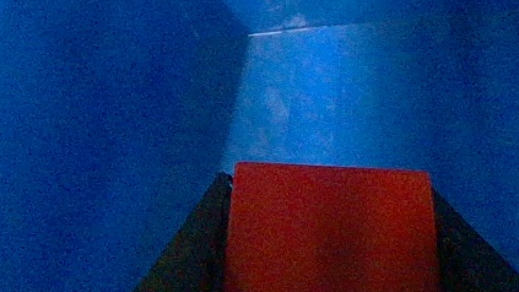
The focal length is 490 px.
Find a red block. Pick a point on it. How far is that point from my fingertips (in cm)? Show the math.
Where the fingertips would meet: at (317, 193), depth ≈ 10.1 cm
Red block: at (333, 257), depth ≈ 7.7 cm
Forward = object depth - fingertip depth = 7.7 - 10.1 = -2.4 cm
Right of the fingertips ≈ 0.0 cm
Down from the fingertips ≈ 0.4 cm
Straight-line distance = sqrt(forward^2 + right^2 + down^2) = sqrt((-2.4)^2 + 0.0^2 + 0.4^2) = 2.4 cm
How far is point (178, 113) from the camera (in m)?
0.375
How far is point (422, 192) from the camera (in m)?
0.083
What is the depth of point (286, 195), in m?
0.083
